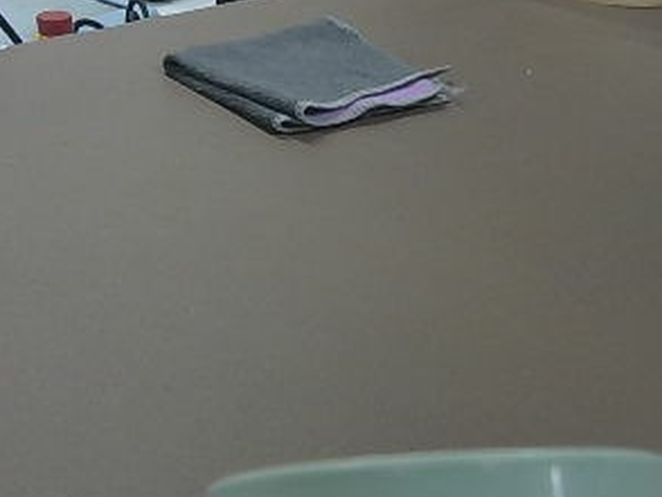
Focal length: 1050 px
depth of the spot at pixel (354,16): 28.7 inches
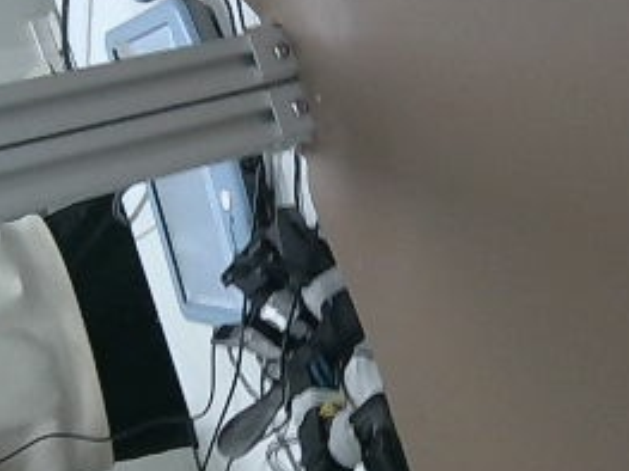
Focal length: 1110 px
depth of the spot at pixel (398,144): 22.2 inches
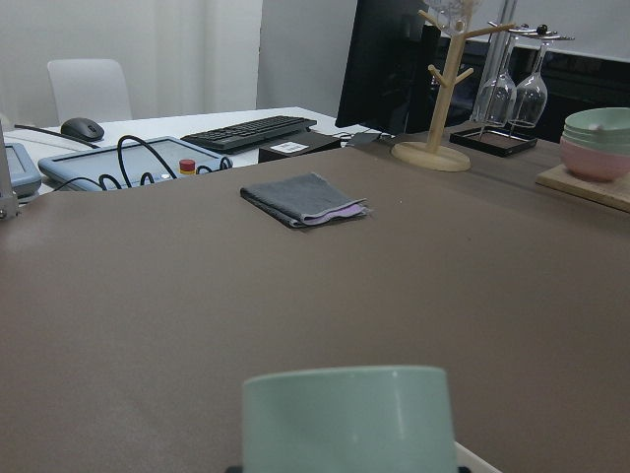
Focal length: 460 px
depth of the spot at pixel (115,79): 78.2 inches
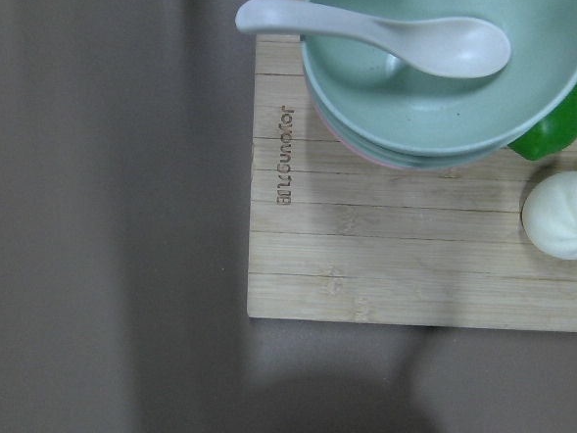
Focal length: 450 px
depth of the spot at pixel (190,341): 13.9 inches
